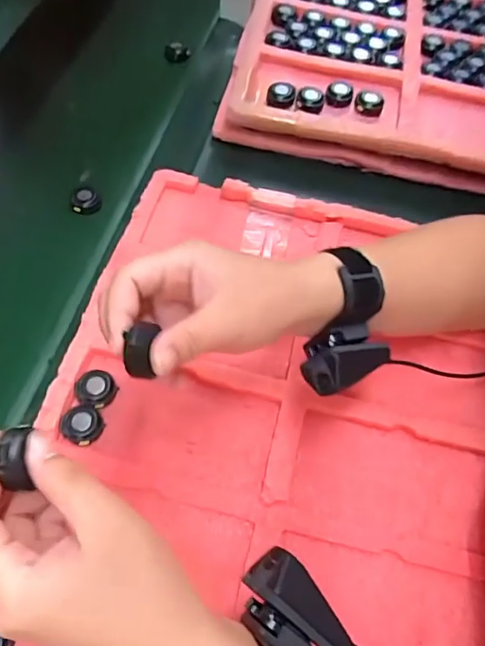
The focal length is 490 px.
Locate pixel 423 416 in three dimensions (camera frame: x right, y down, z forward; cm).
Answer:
(14.7, 7.8, 39.4)

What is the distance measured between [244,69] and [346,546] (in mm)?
517

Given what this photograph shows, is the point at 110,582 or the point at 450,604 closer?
the point at 110,582

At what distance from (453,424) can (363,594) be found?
152 millimetres

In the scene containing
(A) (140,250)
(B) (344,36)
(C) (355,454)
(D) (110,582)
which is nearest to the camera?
(D) (110,582)

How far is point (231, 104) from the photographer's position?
544mm

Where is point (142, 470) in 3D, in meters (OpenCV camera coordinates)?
(-0.074, 0.111, 0.357)

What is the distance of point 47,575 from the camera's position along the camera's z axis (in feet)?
0.617

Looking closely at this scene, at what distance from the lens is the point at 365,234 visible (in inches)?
19.69

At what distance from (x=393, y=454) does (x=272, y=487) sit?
10.6 centimetres

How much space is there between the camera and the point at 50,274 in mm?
608

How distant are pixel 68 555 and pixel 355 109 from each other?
524 mm

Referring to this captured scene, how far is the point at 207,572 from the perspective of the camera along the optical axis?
33.1cm

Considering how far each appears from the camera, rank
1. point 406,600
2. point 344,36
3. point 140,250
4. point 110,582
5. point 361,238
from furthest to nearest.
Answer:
point 344,36 → point 361,238 → point 140,250 → point 406,600 → point 110,582

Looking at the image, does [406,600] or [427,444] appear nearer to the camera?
[406,600]

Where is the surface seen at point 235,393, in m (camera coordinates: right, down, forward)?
(-0.005, 0.060, 0.401)

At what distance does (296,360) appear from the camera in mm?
404

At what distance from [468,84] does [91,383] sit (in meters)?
0.530

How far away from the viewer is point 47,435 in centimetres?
36.2

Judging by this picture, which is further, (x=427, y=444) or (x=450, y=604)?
(x=427, y=444)

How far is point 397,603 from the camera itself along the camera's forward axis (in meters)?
0.327

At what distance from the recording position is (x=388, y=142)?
539 mm

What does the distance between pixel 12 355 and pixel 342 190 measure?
41.9 cm
